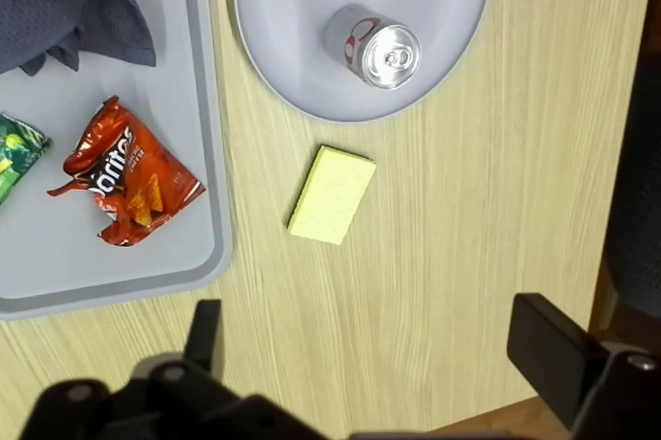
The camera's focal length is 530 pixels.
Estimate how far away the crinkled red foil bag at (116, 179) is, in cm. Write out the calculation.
Physical size ≈ 11.8 cm
Edge pixels: (80, 142), (160, 225)
Size in pixels = √((160 − 80)² + (225 − 142)²) = 115 px
Distance = focal length × physical size / size in pixels = 530 × 11.8 / 115 = 54.4 cm
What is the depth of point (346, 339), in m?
0.763
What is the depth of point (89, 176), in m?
0.476
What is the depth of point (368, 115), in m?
0.587
